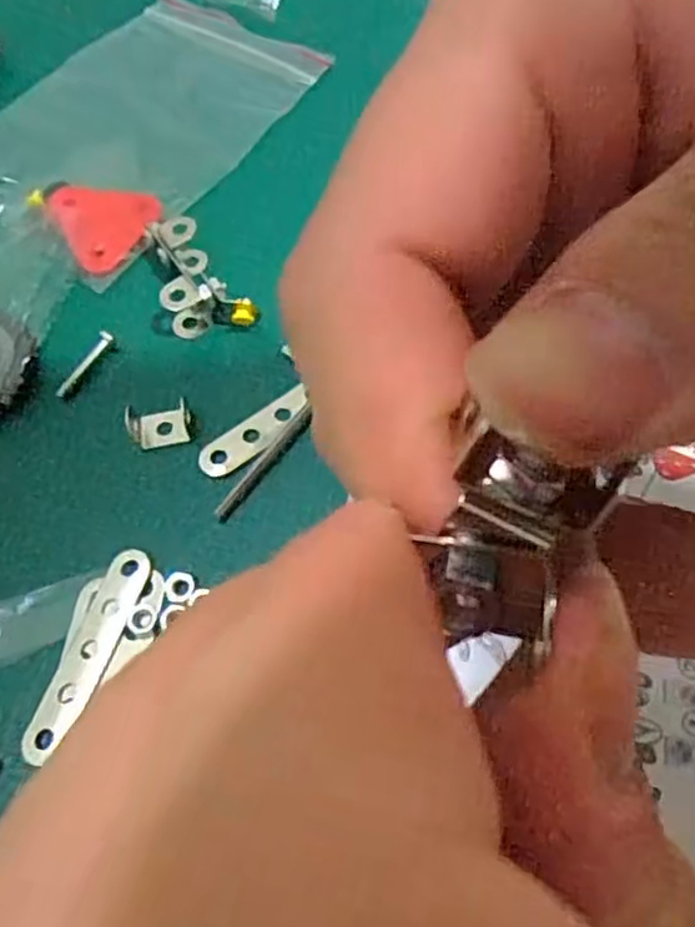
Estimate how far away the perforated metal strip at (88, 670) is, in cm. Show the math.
Opposite edges: (132, 550), (30, 767)
Real span ≈ 5.4 cm
Apparent span = √((132 - 30)² + (767 - 550)²) = 240 px
Focal length ≈ 770 px
Depth = focal length × real span / apparent span = 770 × 5.4 / 240 = 17.3 cm
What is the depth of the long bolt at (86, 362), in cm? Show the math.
Opposite edges: (112, 334), (62, 401)
Real span ≈ 2.3 cm
Apparent span = √((112 - 62)² + (401 - 334)²) = 84 px
Depth = focal length × real span / apparent span = 770 × 2.3 / 84 = 21.1 cm
